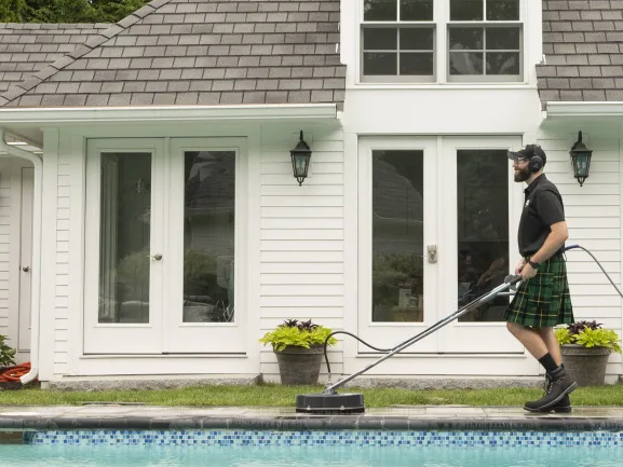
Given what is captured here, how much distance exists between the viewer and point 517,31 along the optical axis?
9.97 meters

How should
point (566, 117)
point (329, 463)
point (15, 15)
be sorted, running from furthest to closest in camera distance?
point (15, 15), point (566, 117), point (329, 463)

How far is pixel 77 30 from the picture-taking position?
43.6 ft

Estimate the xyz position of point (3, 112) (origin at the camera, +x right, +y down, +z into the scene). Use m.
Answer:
(-2.42, -0.96, 9.72)

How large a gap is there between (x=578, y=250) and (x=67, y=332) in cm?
429

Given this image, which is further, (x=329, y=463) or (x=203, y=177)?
(x=203, y=177)

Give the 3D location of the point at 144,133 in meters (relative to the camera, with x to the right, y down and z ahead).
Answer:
(-1.38, -0.84, 10.10)

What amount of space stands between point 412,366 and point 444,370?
26 centimetres

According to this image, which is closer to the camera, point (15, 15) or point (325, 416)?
point (325, 416)

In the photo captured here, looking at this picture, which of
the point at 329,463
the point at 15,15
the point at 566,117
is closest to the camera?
the point at 329,463

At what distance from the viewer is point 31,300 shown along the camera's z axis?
1116 cm

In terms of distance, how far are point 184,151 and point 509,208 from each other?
279 cm

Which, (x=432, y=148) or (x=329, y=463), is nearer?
(x=329, y=463)

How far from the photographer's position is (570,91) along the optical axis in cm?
942

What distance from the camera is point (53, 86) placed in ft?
32.9

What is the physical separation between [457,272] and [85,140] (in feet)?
10.9

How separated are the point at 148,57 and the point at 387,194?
2.39 metres

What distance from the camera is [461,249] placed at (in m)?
9.74

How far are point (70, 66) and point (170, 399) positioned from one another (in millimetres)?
3292

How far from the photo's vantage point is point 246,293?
32.8ft

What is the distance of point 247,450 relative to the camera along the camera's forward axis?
7.23 meters

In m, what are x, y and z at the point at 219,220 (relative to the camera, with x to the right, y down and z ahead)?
(-0.76, -0.11, 10.13)

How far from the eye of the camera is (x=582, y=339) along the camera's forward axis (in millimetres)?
9242
